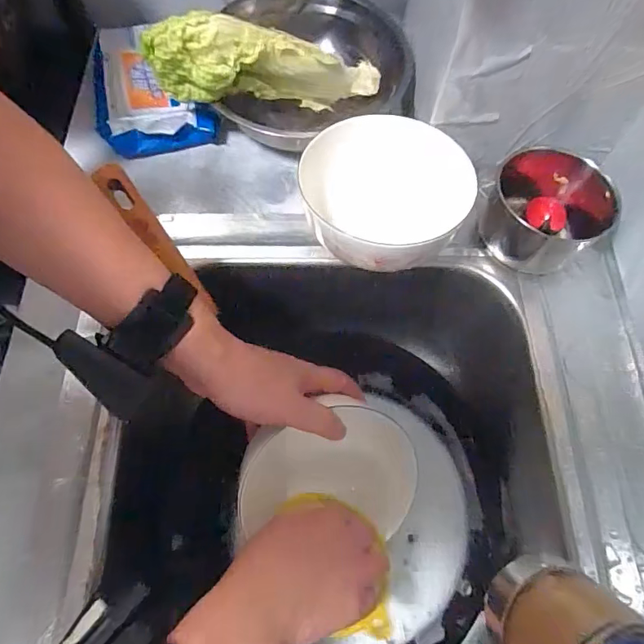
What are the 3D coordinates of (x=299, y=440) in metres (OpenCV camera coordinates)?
(-0.021, 0.114, 0.438)

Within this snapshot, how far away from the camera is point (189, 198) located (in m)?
0.486

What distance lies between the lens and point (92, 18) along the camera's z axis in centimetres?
56.8

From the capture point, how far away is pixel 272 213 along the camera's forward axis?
0.479 metres

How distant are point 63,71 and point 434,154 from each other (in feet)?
1.727

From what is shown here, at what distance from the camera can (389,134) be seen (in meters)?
0.430

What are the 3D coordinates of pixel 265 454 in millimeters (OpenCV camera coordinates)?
(-54, 127, 439)

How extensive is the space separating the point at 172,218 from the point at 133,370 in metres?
0.218

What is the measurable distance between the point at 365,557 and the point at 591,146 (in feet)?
1.406

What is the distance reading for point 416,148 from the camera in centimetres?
43.0

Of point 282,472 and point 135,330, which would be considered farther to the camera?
point 282,472

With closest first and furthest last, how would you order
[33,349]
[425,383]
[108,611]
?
[108,611]
[33,349]
[425,383]

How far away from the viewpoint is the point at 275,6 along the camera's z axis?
0.523 m

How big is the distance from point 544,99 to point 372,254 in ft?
0.681

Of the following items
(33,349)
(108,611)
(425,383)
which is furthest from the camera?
(425,383)

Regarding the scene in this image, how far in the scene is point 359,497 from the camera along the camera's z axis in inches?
16.18

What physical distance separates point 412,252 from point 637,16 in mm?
227

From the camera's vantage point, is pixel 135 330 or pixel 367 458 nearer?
pixel 135 330

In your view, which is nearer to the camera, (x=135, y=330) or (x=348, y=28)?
(x=135, y=330)

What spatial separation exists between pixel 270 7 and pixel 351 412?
0.462 metres

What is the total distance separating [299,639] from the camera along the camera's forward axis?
0.284 metres

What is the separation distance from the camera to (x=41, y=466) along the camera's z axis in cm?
39.6

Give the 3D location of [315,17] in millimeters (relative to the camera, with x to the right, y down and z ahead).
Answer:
(-8, -361, 542)
